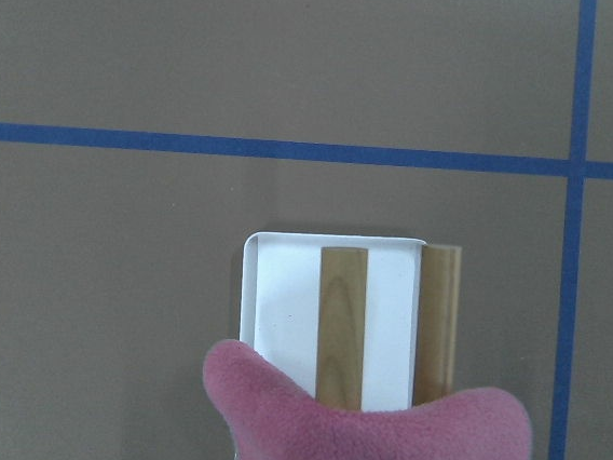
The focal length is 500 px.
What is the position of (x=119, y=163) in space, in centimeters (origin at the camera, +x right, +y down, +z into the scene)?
(-10.5, -3.7, 27.8)

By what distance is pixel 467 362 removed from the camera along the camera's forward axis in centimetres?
29.6

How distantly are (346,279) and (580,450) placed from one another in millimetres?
245

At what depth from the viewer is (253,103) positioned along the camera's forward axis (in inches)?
11.14

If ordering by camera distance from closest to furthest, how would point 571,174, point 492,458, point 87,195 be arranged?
point 492,458, point 87,195, point 571,174

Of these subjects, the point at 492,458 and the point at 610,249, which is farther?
the point at 610,249

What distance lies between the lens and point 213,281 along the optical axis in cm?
28.4

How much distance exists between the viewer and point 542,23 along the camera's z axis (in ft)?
0.966

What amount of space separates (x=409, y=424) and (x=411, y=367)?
140 millimetres

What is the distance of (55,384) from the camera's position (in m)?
0.279

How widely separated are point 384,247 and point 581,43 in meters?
0.166

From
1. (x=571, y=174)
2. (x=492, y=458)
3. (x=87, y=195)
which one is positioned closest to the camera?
(x=492, y=458)

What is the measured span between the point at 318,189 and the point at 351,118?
0.045 metres

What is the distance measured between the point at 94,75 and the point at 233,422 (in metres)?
0.204

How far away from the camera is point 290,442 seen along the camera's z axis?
152mm

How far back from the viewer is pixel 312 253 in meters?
0.286

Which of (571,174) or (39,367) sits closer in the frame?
(39,367)

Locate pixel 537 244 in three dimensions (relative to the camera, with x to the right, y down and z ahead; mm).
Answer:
(136, 9, 298)

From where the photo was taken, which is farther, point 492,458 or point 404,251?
point 404,251

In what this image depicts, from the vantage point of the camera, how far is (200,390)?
28.5cm

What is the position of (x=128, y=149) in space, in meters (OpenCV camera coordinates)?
(-0.099, -0.045, 0.279)

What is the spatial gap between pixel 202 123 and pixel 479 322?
197mm

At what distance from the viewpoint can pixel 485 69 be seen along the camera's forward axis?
29.3cm
